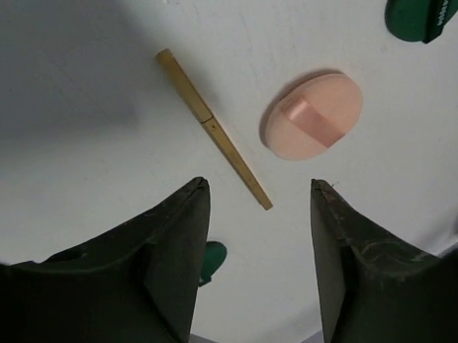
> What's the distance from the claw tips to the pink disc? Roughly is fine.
71 mm.
